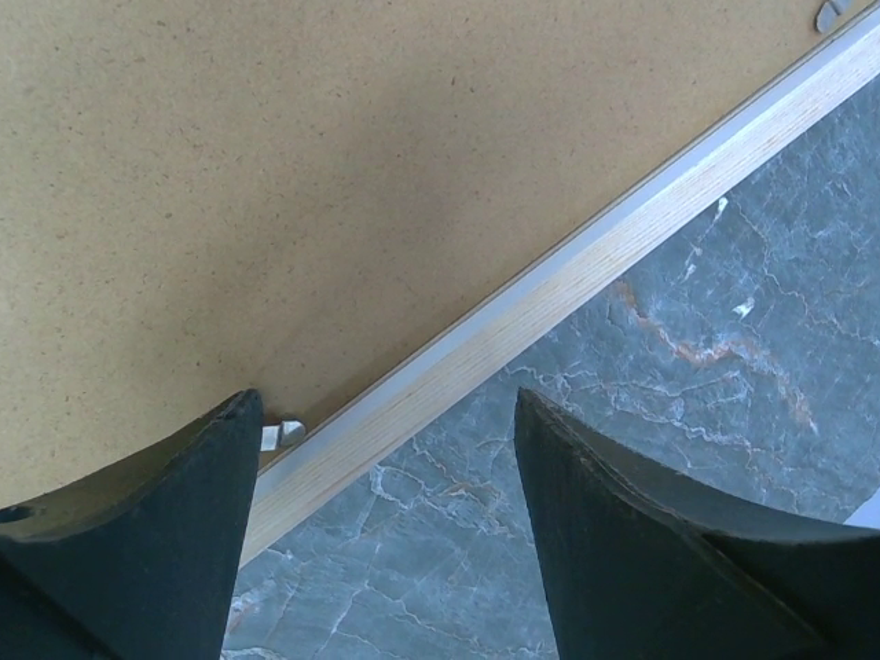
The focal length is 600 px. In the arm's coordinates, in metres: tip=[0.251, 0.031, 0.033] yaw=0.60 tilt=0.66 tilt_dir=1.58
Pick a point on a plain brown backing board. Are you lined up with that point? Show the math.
Plain brown backing board: pixel (169, 202)
Going straight down, the gripper lands at: (361, 373)
Gap right in the image ≈ -0.045 m
Gap up in the image ≈ 0.050 m
Image right, in the arm's axes = (cos(yaw), sin(yaw)) = (cos(0.60), sin(0.60)) = (0.825, 0.565)
Image up, in the arm's axes = (-sin(yaw), cos(yaw)) = (-0.565, 0.825)
Move = gap right × image right + gap up × image up = -0.045 × (0.825, 0.565) + 0.050 × (-0.565, 0.825) = (-0.065, 0.016) m
New position = tip + move = (0.251, 0.031) + (-0.065, 0.016) = (0.186, 0.047) m
Length of the move = √((-0.065)² + 0.016²) = 0.067 m
Lined up (within 0.02 m)? 0.067 ≥ 0.02, so no
